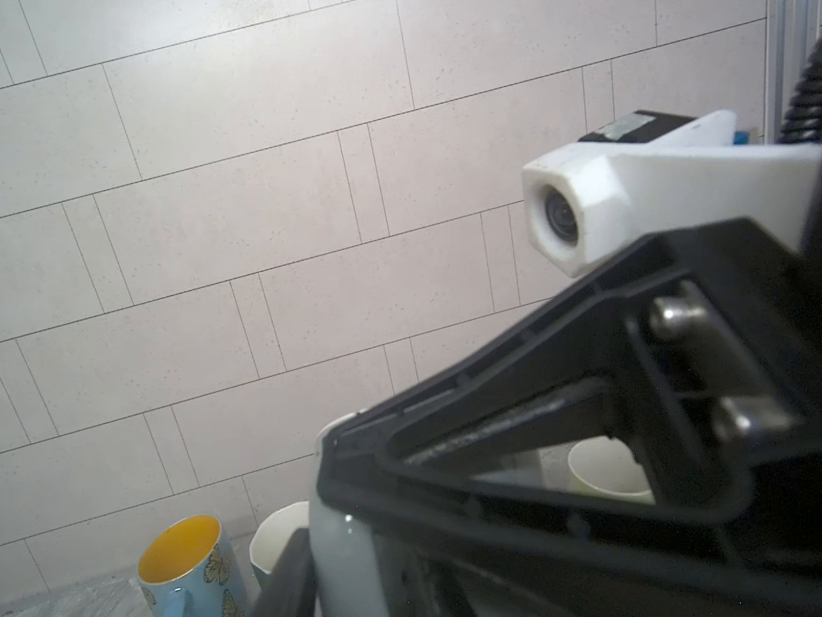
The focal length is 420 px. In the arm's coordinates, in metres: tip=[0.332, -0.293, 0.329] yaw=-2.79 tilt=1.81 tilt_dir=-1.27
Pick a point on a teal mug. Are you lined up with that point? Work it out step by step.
Teal mug: at (191, 580)
Going straight down, the gripper lands at: (356, 549)
Gap right in the picture ≈ -0.200 m
Gap up in the picture ≈ 0.248 m, after correcting for the viewing angle (in raw pixels, the point is below the landing spot)
Picture right, in the arm's axes = (cos(yaw), sin(yaw)) = (cos(-2.79), sin(-2.79)) = (-0.939, -0.344)
Picture up, in the arm's axes = (-sin(yaw), cos(yaw)) = (0.344, -0.939)
Move = gap right × picture right + gap up × picture up = -0.200 × (-0.939, -0.344) + 0.248 × (0.344, -0.939) = (0.273, -0.164) m
New position = tip + move = (0.332, -0.293) + (0.273, -0.164) = (0.605, -0.457) m
Distance to move = √(0.273² + (-0.164)²) = 0.318 m
Lined up (within 0.02 m)? 0.318 ≥ 0.02, so no
